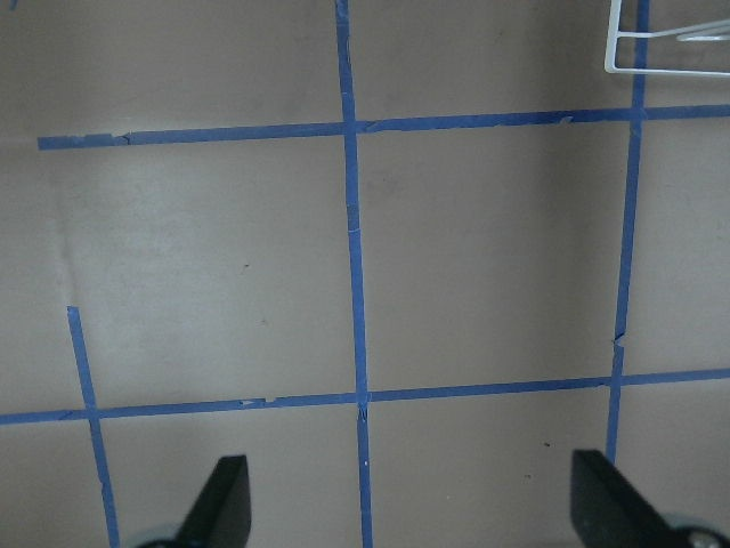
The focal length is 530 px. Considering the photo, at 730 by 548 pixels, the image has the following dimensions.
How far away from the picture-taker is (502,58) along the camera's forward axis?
16.70 inches

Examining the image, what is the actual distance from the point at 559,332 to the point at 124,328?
0.389 meters

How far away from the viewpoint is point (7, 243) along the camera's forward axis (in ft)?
1.457

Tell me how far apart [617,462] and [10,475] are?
585 mm

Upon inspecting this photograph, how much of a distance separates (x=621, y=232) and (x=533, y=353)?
0.433ft

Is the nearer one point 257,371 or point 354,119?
point 354,119

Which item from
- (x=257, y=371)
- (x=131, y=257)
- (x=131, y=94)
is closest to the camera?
(x=131, y=94)

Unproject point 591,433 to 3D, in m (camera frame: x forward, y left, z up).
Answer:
(0.512, -0.216, -0.154)

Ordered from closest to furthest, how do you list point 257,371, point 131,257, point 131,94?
point 131,94 < point 131,257 < point 257,371

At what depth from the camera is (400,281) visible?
1.532 ft

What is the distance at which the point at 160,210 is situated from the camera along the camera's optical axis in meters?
0.443

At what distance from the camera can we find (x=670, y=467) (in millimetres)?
525

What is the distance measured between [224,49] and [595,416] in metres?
0.464

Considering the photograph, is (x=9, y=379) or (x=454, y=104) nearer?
(x=454, y=104)

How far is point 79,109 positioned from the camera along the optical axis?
0.421 metres

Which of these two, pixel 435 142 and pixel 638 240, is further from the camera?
pixel 638 240

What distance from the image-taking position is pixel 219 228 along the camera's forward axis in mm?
449

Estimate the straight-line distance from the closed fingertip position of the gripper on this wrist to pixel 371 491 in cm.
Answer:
39.0

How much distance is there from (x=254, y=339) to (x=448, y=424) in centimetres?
19.8

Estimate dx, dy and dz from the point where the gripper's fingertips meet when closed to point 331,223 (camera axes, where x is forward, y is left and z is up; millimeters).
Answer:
(292, 42, 101)

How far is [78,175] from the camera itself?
43.3cm

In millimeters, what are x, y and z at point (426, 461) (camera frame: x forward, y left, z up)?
(512, -57, -181)

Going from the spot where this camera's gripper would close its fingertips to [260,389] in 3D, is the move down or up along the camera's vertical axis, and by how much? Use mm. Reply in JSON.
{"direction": "down", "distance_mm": 49}

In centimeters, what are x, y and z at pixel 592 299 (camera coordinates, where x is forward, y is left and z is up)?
(47.8, -20.3, -2.3)

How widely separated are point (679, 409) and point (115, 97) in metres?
0.575

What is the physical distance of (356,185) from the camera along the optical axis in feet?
1.459

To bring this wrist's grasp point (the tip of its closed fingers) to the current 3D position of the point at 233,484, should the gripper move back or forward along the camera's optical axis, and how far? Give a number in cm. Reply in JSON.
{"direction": "back", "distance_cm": 3.0}
